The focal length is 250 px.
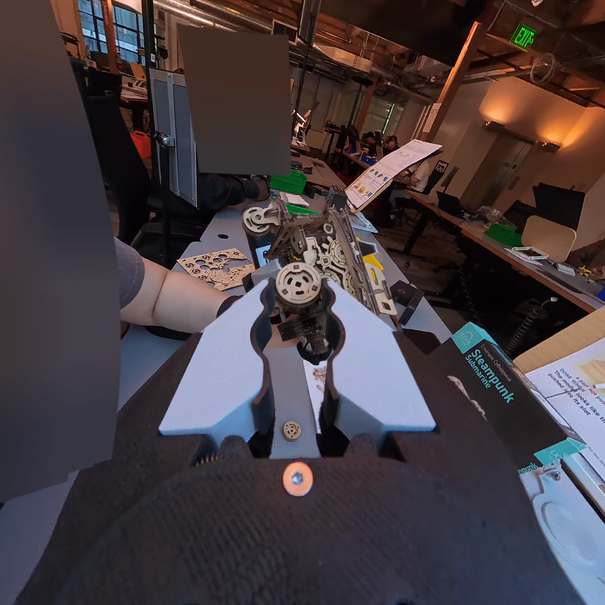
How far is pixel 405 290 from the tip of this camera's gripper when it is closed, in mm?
706

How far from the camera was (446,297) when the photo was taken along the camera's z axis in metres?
2.69

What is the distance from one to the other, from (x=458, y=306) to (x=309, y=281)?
2.83 meters

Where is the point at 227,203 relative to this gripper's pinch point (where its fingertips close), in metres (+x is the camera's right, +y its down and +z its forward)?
(-0.315, -0.409, 0.926)

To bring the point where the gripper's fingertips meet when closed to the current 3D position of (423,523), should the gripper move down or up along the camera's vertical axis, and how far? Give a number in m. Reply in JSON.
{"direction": "down", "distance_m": 0.052}

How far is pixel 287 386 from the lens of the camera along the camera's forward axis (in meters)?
0.44

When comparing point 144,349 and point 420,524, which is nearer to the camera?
point 420,524

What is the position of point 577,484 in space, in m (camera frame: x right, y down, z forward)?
(0.449, 0.298, 0.415)

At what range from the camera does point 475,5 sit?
365.3 cm

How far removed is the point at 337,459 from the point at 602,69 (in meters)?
7.53

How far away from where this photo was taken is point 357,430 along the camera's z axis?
0.07m

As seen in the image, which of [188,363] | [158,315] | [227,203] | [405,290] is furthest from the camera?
[227,203]

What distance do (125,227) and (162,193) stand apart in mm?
442

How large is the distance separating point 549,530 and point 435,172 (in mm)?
5141

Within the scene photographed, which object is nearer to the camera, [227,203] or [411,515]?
[411,515]

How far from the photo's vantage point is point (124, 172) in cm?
109.4

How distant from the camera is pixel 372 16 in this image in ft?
12.12

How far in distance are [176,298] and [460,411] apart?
0.43 m

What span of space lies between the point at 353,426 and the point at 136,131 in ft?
17.64

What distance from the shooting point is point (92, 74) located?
1688 mm

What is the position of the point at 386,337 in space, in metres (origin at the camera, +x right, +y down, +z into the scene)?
(0.030, 0.013, 0.091)

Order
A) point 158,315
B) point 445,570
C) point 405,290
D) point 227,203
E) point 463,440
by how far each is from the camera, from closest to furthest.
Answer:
point 445,570, point 463,440, point 158,315, point 405,290, point 227,203

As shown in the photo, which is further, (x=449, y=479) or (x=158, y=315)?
(x=158, y=315)

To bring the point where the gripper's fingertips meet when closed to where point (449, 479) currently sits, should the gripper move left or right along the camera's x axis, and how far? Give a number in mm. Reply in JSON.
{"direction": "right", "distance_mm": 33}

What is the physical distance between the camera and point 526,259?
172.7cm

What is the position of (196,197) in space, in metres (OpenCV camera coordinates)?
(-0.311, -0.309, 0.748)

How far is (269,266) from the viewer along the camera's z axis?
0.19m
